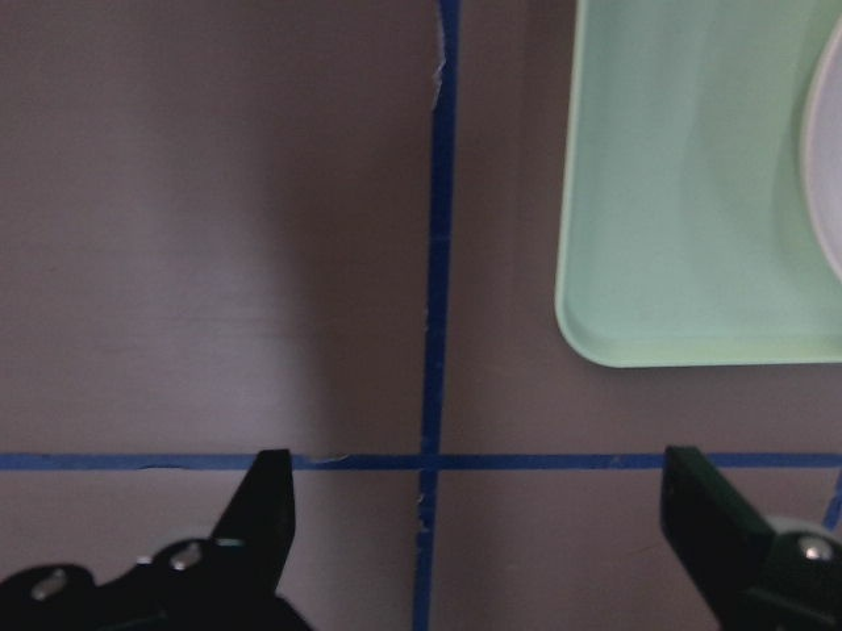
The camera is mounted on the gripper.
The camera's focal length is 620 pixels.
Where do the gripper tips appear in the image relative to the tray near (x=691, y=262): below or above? Below.
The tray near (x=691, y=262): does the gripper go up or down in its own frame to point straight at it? Up.
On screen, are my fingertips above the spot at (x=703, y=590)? Yes.
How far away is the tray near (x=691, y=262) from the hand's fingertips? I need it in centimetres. About 19.5 centimetres.
